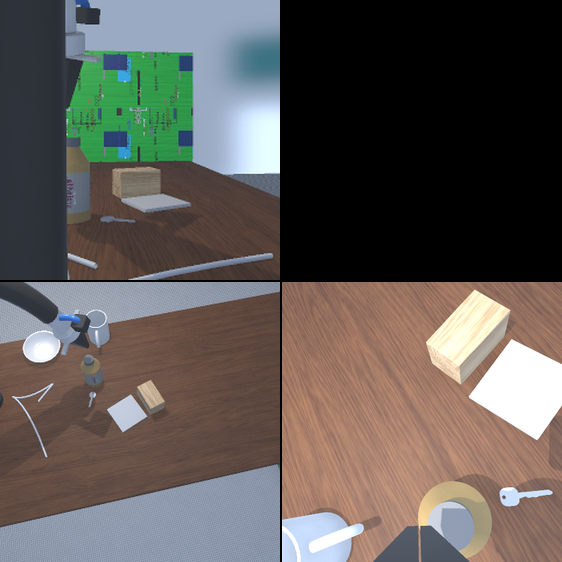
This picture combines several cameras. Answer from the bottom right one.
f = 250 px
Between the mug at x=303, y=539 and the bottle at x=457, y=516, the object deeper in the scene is the mug.
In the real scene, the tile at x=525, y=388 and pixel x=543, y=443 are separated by 66 mm, point to point.
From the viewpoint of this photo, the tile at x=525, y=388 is 290 mm away.
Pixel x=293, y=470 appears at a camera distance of 324 mm.
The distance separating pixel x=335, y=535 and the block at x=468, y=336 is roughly 238 mm.
